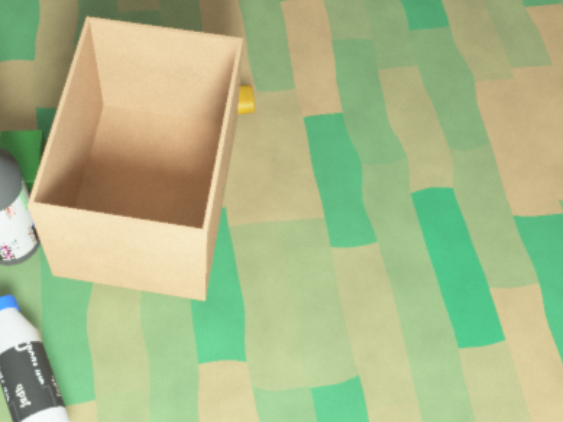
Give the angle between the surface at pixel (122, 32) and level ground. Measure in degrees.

89 deg

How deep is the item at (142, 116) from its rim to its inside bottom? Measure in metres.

0.161m

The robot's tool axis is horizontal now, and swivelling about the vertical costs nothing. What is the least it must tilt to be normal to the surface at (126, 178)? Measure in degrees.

90 deg

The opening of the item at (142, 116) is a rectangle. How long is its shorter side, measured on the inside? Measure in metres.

0.157m

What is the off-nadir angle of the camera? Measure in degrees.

27 deg

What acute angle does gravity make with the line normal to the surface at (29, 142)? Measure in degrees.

0 deg

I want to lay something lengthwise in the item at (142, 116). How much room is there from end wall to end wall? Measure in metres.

0.217m

